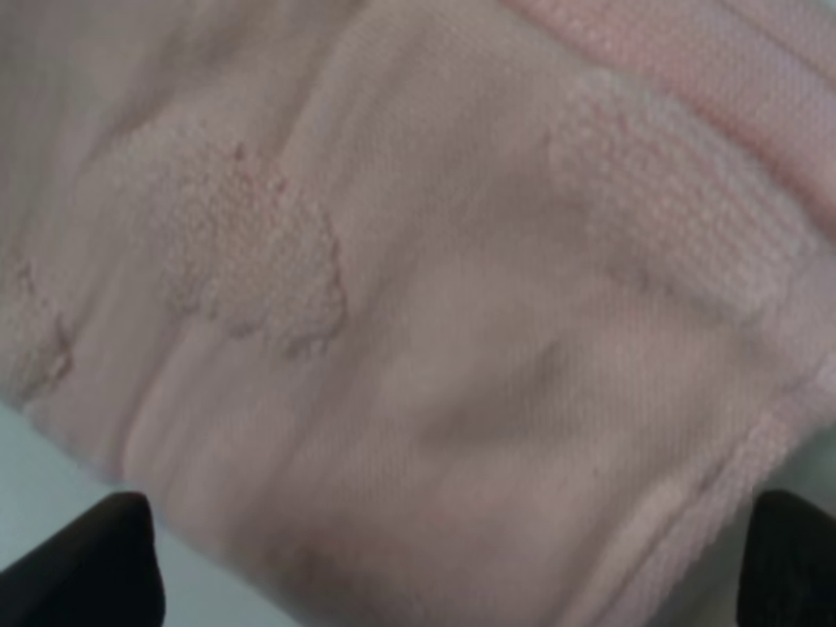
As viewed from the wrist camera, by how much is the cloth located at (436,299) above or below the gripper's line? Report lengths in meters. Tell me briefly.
Looks like 0.030 m up.
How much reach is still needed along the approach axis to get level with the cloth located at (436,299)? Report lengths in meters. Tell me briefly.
About 0.016 m.
